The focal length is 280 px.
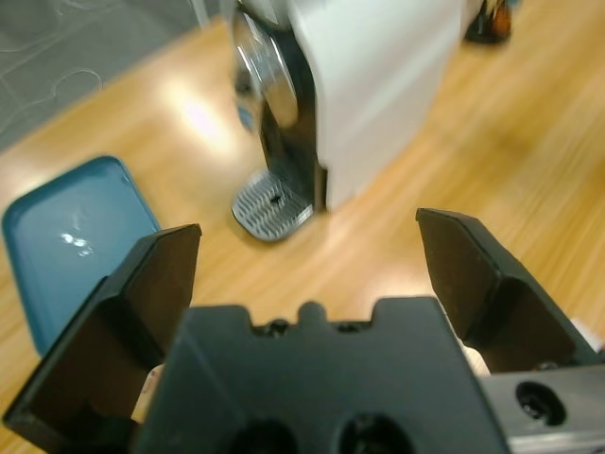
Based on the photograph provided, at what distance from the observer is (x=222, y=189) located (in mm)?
375

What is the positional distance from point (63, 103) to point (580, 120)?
2.121 metres

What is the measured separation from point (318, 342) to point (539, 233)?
1.355 feet

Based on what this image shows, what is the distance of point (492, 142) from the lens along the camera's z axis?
40.0cm

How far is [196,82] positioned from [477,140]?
1.442 feet

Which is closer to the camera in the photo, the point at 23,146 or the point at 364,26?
the point at 364,26

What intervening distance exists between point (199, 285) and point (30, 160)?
0.329m

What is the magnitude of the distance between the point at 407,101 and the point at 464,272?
26.2 centimetres

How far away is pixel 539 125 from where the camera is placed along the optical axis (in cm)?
41.1

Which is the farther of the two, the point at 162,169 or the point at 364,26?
the point at 162,169

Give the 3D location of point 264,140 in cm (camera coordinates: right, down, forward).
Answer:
(-4.7, -11.2, 29.9)

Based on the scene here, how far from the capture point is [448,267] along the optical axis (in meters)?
0.097

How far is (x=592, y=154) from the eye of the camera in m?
0.391

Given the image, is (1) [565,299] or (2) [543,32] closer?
(1) [565,299]

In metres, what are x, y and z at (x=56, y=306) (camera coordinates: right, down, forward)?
(-0.288, 0.070, 0.316)

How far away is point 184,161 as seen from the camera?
0.392m

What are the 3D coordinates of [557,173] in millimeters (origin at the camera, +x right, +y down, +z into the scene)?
(341, -98, 379)

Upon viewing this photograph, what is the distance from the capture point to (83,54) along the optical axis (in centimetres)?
164.3

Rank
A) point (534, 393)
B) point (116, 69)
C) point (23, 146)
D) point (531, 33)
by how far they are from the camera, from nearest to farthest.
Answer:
point (534, 393), point (23, 146), point (531, 33), point (116, 69)

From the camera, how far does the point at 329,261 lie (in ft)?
1.102

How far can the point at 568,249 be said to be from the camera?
339mm

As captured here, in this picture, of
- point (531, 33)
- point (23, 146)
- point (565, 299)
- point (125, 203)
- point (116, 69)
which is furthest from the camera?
point (116, 69)

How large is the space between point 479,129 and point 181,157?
0.432 m
